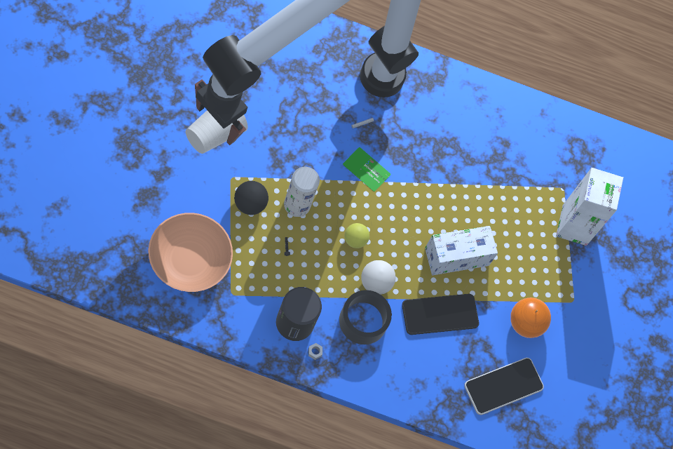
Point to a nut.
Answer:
(317,348)

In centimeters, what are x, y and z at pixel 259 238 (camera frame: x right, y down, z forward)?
(-15.1, 2.7, 299.3)

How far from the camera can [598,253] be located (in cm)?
309.4

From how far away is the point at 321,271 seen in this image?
2988 mm

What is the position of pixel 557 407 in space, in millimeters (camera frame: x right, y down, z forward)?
(427, 353, 2960)

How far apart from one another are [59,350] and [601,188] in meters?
1.456

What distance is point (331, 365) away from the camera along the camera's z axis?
9.582 ft

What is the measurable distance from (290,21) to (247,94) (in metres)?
0.541

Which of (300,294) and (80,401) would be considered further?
(80,401)

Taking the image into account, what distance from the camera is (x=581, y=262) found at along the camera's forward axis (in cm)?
308.1

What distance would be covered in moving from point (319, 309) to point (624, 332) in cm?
63.8

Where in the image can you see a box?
[589, 206]

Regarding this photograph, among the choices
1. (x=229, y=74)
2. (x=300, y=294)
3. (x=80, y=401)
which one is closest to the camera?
(x=229, y=74)

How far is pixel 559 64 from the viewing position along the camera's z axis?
4211 millimetres

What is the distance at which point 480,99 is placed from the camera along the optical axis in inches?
125.27

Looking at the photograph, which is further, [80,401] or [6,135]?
[80,401]

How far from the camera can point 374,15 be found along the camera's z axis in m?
4.178

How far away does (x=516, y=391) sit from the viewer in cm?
295.0

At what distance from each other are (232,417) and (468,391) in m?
0.934
